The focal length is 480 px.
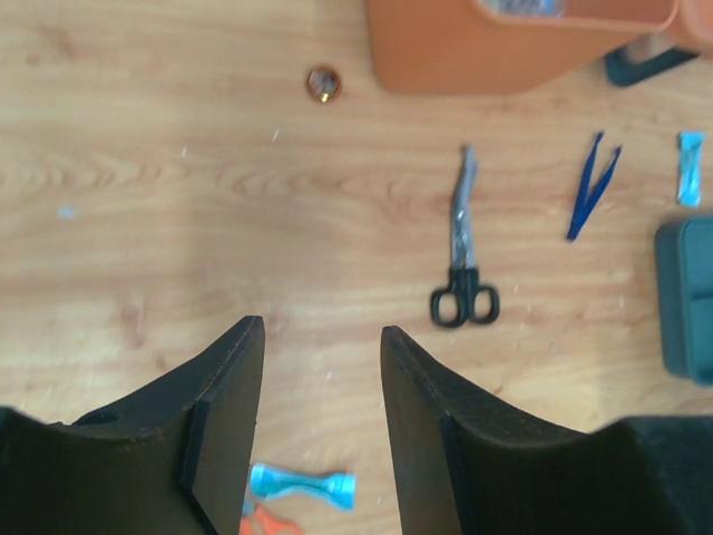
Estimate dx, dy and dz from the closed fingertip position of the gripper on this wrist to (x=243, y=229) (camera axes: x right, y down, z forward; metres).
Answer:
(-0.067, -0.046, 0.177)

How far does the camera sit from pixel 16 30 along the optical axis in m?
0.28

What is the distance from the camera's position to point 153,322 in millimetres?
301

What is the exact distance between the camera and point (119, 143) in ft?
0.97

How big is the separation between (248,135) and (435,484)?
296 mm

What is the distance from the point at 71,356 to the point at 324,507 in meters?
0.20

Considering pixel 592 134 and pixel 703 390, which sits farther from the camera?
pixel 703 390

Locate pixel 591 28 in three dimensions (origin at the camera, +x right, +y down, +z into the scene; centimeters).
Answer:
(13.3, -13.6, 28.3)

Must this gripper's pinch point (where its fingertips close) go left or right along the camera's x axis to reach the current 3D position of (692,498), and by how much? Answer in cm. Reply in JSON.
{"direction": "right", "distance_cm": 3.3}

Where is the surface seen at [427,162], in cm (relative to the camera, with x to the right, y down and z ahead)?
(5.5, -8.2, 38.4)

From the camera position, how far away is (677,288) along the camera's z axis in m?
0.46

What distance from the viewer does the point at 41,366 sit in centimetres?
27.5

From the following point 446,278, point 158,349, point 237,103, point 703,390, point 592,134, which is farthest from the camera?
point 703,390

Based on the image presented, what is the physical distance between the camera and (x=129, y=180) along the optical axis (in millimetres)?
299

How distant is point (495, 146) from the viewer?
0.41 meters

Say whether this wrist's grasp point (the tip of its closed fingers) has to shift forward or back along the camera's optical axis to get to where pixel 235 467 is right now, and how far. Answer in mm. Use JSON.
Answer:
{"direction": "back", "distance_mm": 45}

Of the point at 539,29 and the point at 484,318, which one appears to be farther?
the point at 484,318

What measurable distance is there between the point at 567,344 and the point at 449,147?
0.20m

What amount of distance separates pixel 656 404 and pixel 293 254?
0.38 m

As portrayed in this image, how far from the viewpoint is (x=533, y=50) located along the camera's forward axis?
12.23 inches

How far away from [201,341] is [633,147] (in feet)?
1.40

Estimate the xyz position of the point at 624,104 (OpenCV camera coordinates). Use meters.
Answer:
(0.250, -0.153, 0.467)

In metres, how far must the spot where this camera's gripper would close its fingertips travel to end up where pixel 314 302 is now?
0.20

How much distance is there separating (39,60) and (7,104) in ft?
0.11

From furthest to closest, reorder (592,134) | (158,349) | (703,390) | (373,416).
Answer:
1. (703,390)
2. (592,134)
3. (373,416)
4. (158,349)

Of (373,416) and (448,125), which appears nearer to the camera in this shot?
(373,416)

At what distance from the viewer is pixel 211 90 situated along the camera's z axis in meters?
0.32
